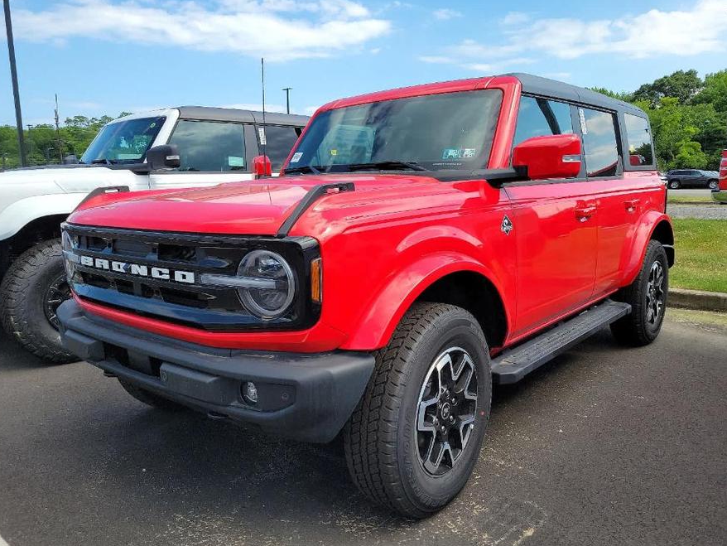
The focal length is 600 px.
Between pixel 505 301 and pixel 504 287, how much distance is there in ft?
0.21

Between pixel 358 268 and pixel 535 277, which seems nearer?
pixel 358 268

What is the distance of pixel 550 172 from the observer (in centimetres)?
285

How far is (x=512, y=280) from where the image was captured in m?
2.96

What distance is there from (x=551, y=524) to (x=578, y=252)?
5.66ft

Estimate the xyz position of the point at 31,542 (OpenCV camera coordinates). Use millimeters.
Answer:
(-1310, 1060, 2354)

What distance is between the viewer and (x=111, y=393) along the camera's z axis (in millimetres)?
4018

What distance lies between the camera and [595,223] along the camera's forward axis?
12.5 feet

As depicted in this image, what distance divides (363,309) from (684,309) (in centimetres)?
520

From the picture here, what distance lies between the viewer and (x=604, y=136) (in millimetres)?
4350

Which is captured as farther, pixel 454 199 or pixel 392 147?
pixel 392 147

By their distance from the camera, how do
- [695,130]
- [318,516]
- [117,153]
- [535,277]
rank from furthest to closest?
1. [695,130]
2. [117,153]
3. [535,277]
4. [318,516]

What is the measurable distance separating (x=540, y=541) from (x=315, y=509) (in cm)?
92

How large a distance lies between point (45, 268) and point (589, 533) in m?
4.03

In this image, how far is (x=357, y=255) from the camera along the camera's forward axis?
2.13 metres

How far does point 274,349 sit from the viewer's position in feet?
6.88

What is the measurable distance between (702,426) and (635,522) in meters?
1.23

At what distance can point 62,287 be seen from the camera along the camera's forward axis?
4.64 meters

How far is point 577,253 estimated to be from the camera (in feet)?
11.8

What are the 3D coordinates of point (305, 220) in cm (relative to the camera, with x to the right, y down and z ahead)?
(-20, -18, 205)

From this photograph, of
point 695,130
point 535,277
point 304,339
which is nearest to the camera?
point 304,339

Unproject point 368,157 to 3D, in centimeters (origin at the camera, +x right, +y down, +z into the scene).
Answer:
(3, -65, 339)

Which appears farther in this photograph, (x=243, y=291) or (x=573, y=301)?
(x=573, y=301)
